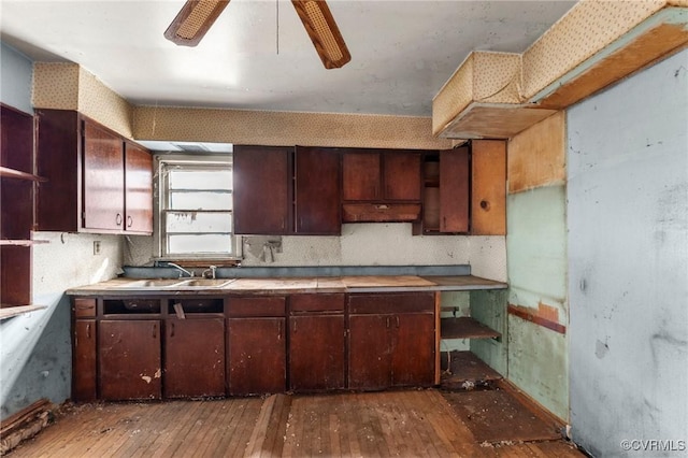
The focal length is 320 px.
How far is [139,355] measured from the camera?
99.9 inches

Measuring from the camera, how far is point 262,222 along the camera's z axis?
3.02m

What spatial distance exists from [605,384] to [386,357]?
4.77ft

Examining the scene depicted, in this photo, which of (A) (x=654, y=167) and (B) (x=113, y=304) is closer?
(A) (x=654, y=167)

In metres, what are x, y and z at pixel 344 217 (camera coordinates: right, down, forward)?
(0.01, -0.11, 3.08)

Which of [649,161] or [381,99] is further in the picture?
[381,99]

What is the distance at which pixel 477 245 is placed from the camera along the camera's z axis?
332cm

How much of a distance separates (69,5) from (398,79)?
2.00 m

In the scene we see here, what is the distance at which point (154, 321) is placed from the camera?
2.55m

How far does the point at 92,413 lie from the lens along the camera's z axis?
7.84 ft

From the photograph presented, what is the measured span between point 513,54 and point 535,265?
1530mm

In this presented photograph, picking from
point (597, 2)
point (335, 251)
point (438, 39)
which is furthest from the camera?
point (335, 251)

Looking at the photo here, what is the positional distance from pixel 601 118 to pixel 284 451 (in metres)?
2.78

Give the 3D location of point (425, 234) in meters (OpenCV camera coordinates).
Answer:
(0.83, 0.06, 3.25)

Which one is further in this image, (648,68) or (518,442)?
(518,442)

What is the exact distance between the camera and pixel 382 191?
3.09 m

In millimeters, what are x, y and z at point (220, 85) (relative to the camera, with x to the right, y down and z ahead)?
(-973, -1135, 2502)

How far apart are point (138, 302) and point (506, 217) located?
3281 mm

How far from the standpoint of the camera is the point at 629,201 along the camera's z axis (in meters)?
1.68

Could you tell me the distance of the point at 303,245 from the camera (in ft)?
11.0

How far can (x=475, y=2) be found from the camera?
1620 mm

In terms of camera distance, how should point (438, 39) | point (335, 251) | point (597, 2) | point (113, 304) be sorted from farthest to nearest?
point (335, 251)
point (113, 304)
point (438, 39)
point (597, 2)

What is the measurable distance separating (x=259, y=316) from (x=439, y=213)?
193 cm
